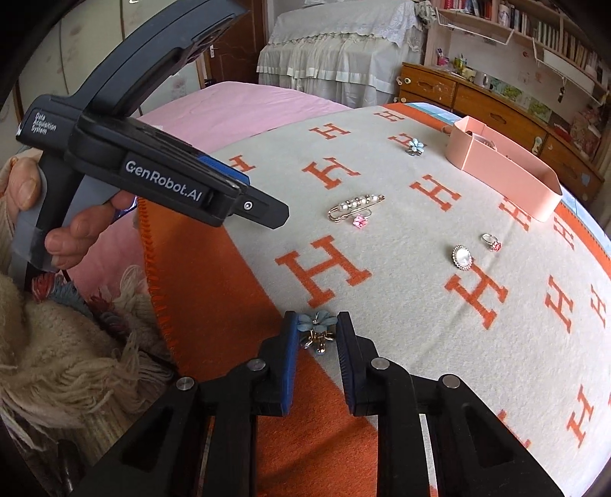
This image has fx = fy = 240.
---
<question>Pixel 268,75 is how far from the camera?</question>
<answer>It's about 1.666 m away.</answer>
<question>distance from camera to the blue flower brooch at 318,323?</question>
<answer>About 0.125 m.</answer>
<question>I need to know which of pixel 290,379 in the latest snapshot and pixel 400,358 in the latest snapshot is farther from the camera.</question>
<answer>Pixel 400,358 in the latest snapshot sits farther back.</answer>
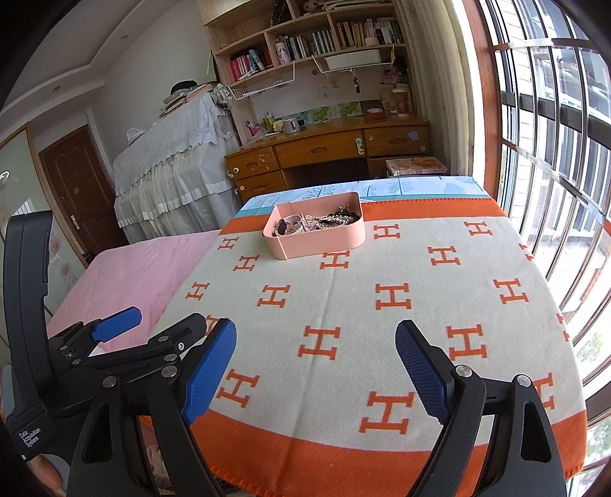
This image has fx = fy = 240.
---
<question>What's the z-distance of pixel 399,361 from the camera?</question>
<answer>I'd estimate 0.227 m.</answer>
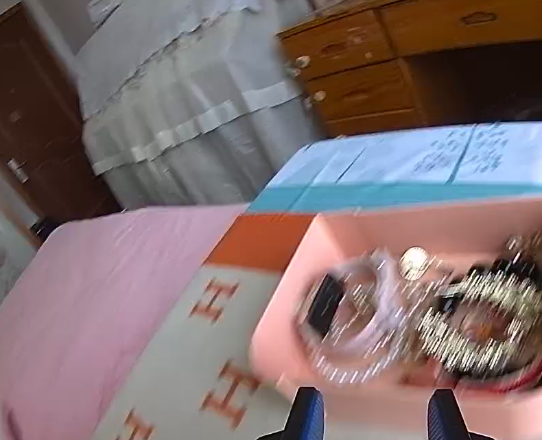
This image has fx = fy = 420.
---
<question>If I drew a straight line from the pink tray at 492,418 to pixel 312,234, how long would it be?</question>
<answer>Around 0.181 m.</answer>
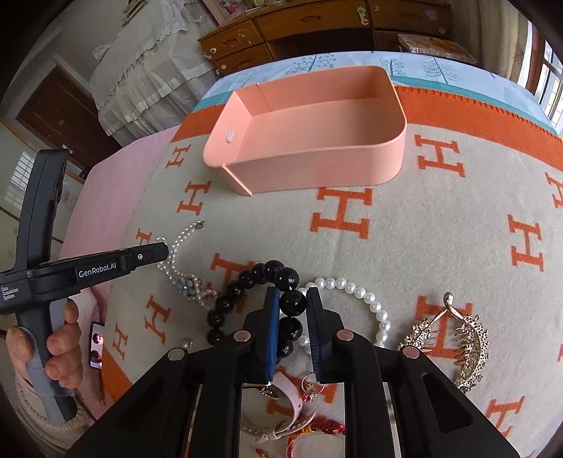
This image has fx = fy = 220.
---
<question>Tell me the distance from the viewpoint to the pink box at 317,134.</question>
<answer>Its depth is about 0.191 m.</answer>
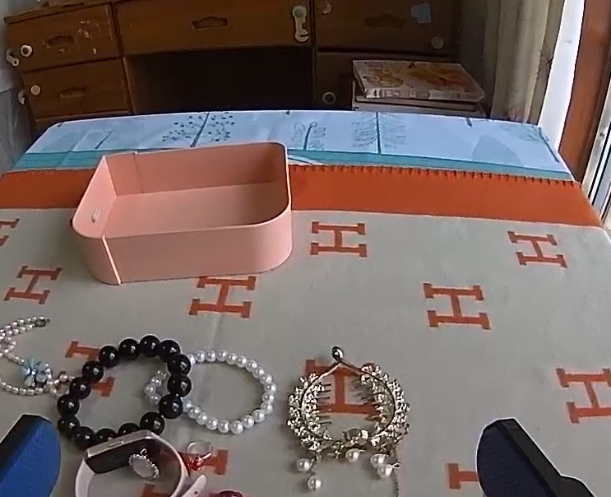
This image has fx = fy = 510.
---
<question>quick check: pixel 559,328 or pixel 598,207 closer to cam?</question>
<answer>The closer one is pixel 559,328.</answer>
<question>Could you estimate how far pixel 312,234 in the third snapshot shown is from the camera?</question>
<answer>It's 0.294 m away.</answer>
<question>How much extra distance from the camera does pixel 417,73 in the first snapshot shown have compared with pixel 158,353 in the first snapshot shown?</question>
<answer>by 0.717 m</answer>
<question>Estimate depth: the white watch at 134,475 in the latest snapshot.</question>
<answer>Roughly 0.261 m from the viewpoint.</answer>
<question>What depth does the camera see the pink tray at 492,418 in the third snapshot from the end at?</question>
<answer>The depth is 0.136 m.</answer>
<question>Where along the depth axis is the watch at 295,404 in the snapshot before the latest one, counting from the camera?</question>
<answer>The watch at 295,404 in the snapshot before the latest one sits about 0.109 m away.</answer>
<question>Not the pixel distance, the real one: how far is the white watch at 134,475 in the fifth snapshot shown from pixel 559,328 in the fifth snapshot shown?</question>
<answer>Best guess: 0.310 m.</answer>
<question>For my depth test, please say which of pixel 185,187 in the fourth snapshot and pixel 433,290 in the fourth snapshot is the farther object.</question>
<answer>Probably pixel 185,187 in the fourth snapshot.</answer>
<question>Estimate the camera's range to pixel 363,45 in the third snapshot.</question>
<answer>About 1.066 m.</answer>
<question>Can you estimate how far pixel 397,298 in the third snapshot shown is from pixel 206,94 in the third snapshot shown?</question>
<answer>My estimate is 1.310 m.</answer>
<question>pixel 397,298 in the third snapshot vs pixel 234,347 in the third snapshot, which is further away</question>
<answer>The more distant is pixel 234,347 in the third snapshot.</answer>
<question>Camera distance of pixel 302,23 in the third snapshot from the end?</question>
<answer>1.119 m, roughly.</answer>
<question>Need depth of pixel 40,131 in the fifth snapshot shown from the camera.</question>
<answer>It's 1.358 m away.</answer>
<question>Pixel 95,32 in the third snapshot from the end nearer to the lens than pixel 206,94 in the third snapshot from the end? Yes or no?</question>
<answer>no</answer>
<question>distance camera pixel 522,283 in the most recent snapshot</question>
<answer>Maybe 0.376 m.</answer>
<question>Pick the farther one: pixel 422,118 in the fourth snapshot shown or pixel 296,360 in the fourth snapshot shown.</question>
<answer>Pixel 422,118 in the fourth snapshot shown is further.</answer>
